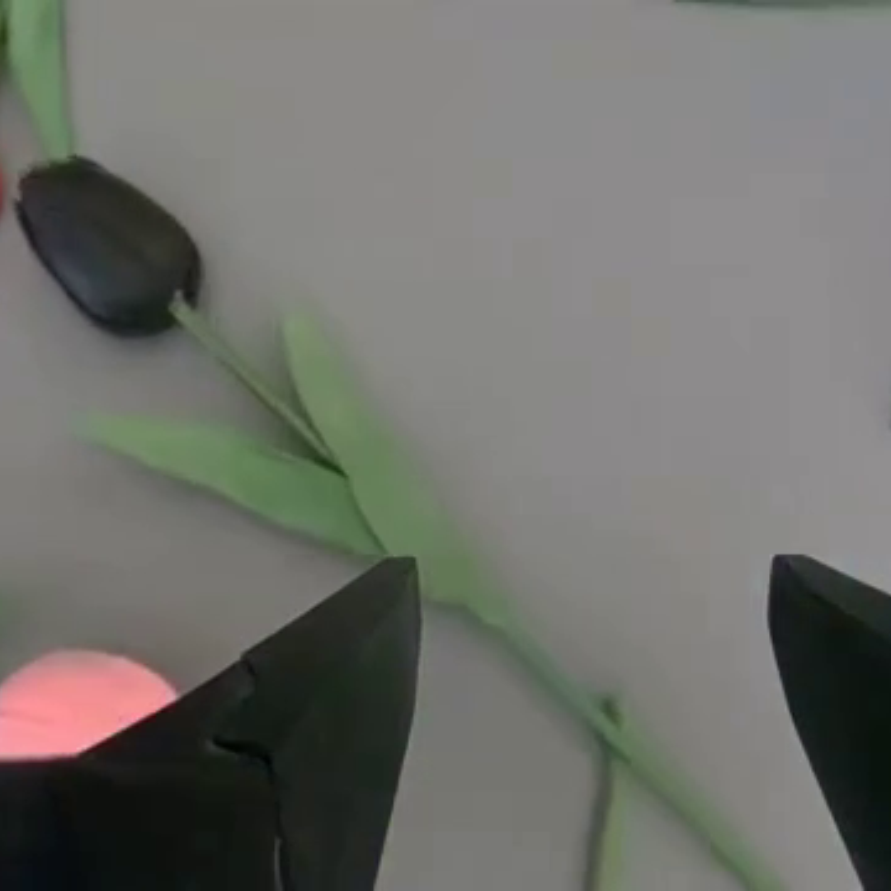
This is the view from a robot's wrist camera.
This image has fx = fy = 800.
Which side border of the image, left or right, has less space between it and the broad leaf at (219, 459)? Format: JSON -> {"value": "left"}
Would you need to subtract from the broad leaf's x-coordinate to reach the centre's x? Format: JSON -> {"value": "no"}
